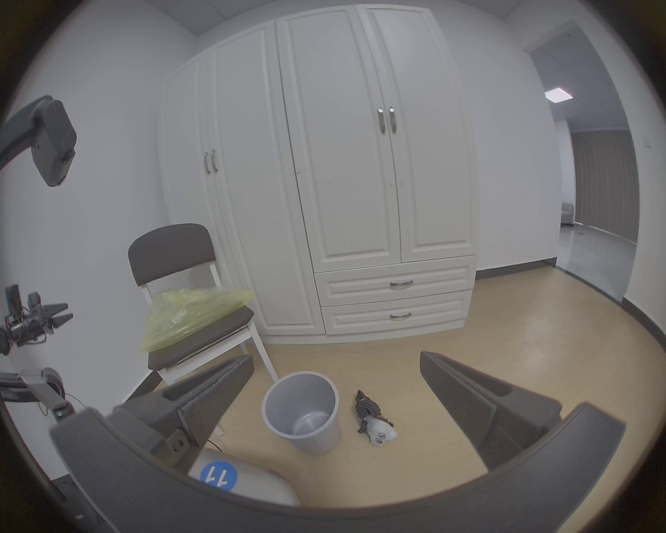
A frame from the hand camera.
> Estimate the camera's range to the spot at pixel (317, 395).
561 millimetres
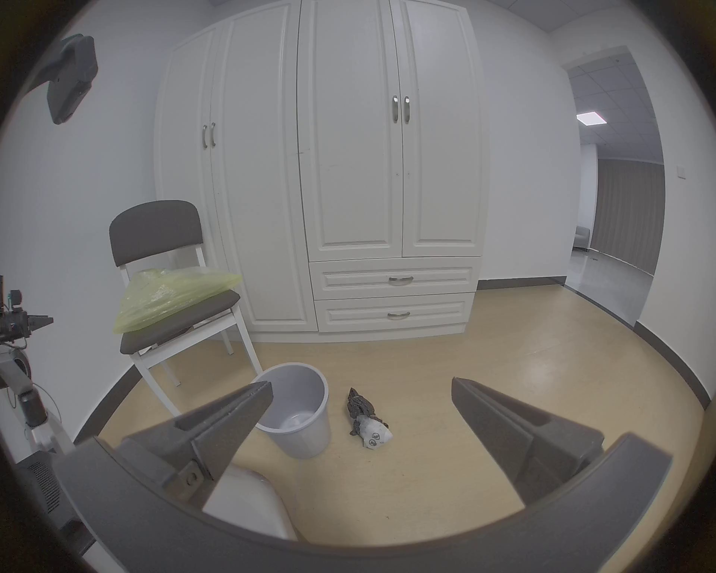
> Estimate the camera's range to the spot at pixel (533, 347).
807 millimetres
